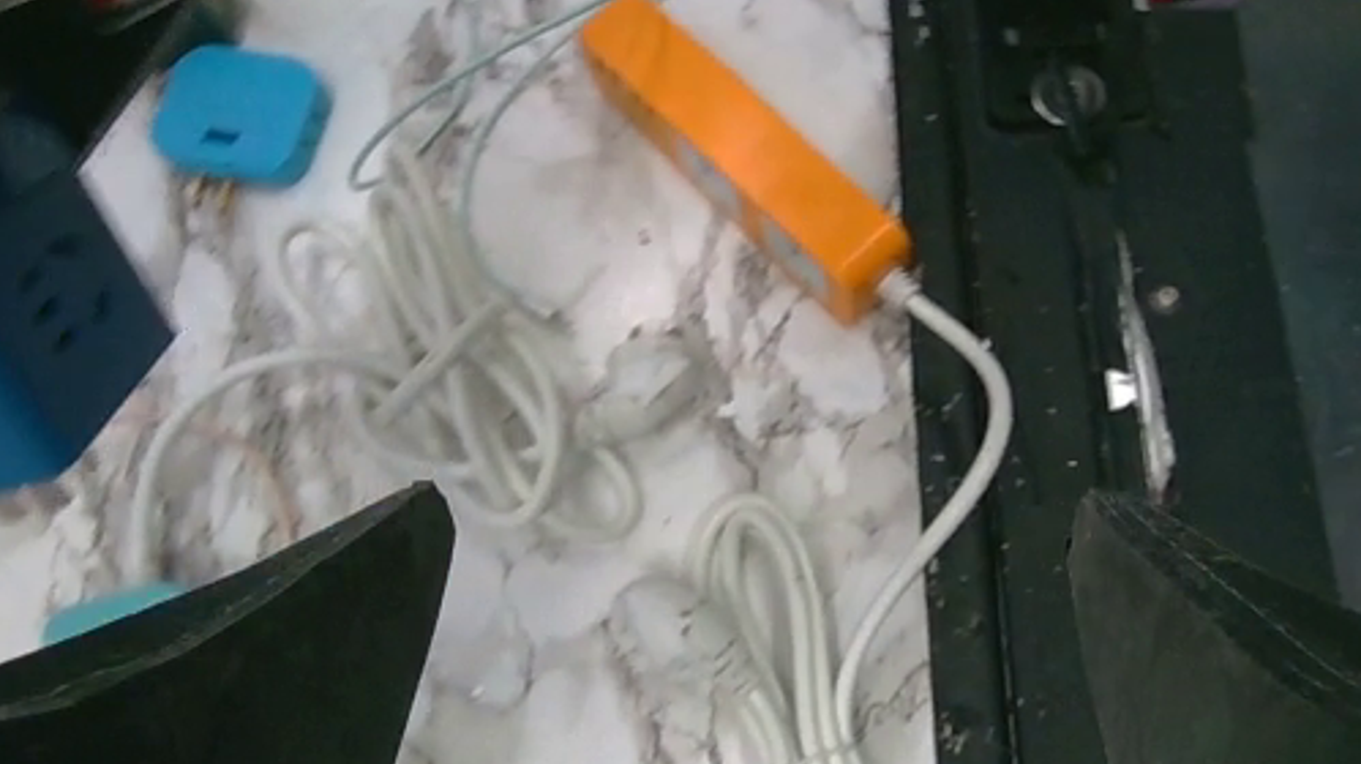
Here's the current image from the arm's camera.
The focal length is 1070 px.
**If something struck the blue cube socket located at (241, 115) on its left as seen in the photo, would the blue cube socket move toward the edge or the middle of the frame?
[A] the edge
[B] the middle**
B

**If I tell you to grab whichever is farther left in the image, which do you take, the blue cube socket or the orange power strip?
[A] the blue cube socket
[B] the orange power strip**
A

